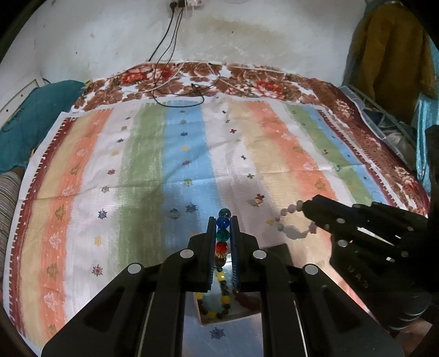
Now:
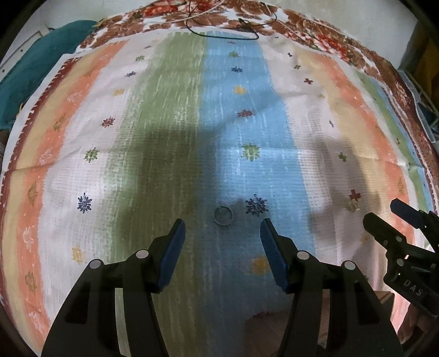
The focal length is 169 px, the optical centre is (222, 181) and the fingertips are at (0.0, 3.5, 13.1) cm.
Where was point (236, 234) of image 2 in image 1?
[181, 222]
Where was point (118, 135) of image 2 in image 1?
[119, 179]
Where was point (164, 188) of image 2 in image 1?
[146, 204]
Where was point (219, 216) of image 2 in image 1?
[172, 214]
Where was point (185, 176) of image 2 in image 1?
[156, 197]
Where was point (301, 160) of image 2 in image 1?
[217, 183]
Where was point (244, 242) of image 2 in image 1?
[186, 225]
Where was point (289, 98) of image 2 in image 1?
[215, 147]
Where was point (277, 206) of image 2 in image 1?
[203, 207]
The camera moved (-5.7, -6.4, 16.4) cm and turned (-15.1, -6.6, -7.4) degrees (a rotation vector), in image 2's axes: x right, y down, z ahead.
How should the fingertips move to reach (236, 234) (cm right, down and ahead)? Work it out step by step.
In image 1: (181, 222)
Lens distortion: small
With the camera's turn undone = (181, 222) rotated by (15.1, 6.6, 7.4) degrees = (200, 172)
Parallax in y = 172 − 234 = -62 px
Pixels from centre = 172 − 181 = -9 px
Depth = (focal length × move down − pixels from centre × move ahead) ÷ parallax = (169 × (-6.4) − (-9) × 16.4) ÷ (-62) = (-1081.6 − (-147.6)) ÷ (-62) = -934 ÷ (-62) = 15.1 cm
Right of the camera ≈ 1.3 cm
Down from the camera ≈ 4.9 cm
Offset = (right, down, depth) − fingertips = (1.3, 4.9, 15.1) − (0.0, 3.5, 13.1) = (1.3, 1.4, 2.0) cm
If I closed now, would that point be between the fingertips? no
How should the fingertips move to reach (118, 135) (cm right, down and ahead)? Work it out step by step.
In image 1: (119, 179)
Lens distortion: too large to triangulate
Estimated depth ≈ 17.6 cm
Right of the camera ≈ -12.9 cm
Down from the camera ≈ -5.7 cm
Offset = (right, down, depth) − fingertips = (-12.9, -5.7, 17.6) − (0.0, 3.5, 13.1) = (-12.9, -9.2, 4.5) cm
If I closed now, would that point be between the fingertips? no
